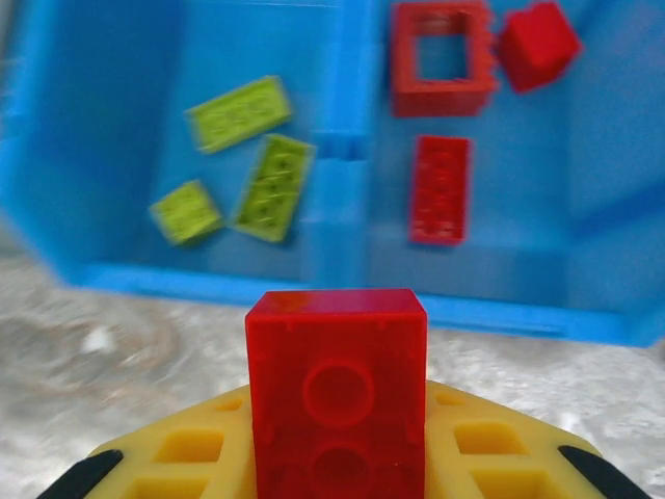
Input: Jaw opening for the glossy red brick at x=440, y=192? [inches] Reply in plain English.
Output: From the image, the width of the glossy red brick at x=440, y=192 is estimated at 1.3in.
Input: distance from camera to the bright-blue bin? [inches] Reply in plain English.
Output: From the look of it, the bright-blue bin is 9.9in from the camera.
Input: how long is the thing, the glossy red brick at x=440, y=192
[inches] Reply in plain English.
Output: End to end, the glossy red brick at x=440, y=192 spans about 2.6in.
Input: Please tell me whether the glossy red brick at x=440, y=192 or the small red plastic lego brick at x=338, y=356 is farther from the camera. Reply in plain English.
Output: Between the small red plastic lego brick at x=338, y=356 and the glossy red brick at x=440, y=192, the one that lies farther from the camera is the glossy red brick.
